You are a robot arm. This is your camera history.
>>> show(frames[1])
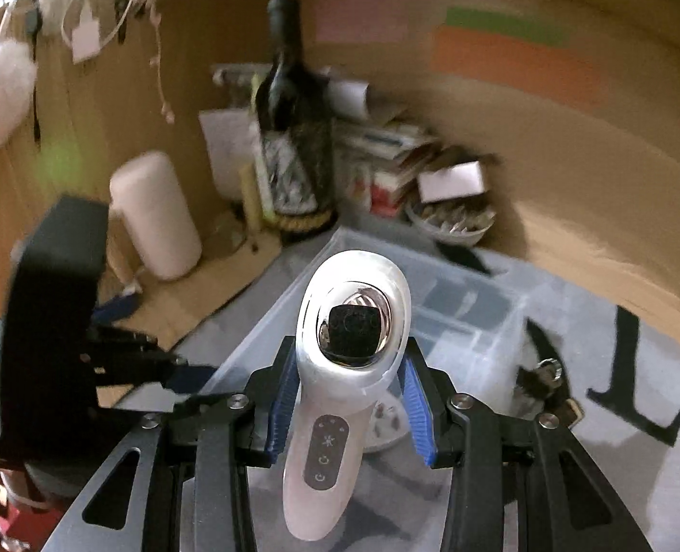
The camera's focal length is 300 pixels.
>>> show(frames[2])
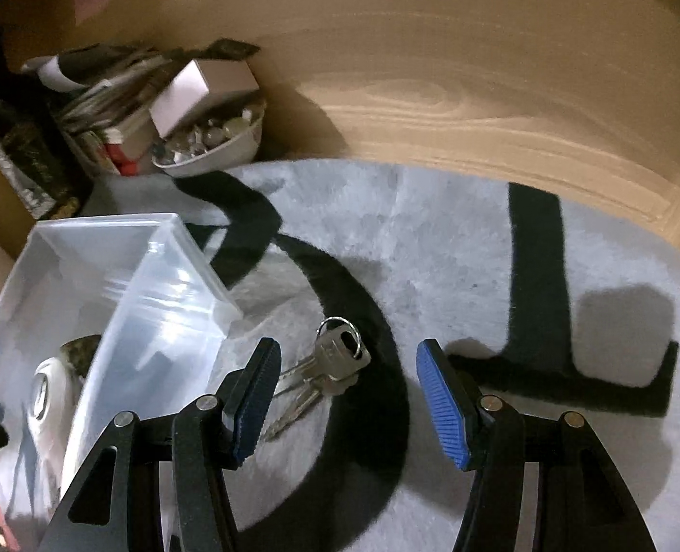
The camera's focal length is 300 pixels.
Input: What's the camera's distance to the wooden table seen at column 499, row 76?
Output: The camera sees the wooden table seen at column 499, row 76 at a depth of 16.0 cm.
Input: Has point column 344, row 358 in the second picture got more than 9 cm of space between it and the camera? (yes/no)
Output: yes
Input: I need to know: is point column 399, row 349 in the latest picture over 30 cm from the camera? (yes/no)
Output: no
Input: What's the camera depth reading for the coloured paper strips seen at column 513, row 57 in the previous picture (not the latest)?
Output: The depth of the coloured paper strips seen at column 513, row 57 in the previous picture (not the latest) is 21.4 cm.
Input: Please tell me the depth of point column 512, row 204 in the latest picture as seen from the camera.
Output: The image puts point column 512, row 204 in the latest picture at a depth of 17.1 cm.
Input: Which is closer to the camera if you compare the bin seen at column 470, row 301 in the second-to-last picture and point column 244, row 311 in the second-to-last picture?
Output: The nearer to the camera, of the bin seen at column 470, row 301 in the second-to-last picture and point column 244, row 311 in the second-to-last picture, is the bin seen at column 470, row 301 in the second-to-last picture.
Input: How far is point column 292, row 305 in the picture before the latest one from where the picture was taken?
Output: The estimated depth of point column 292, row 305 in the picture before the latest one from the camera is 20.6 cm.
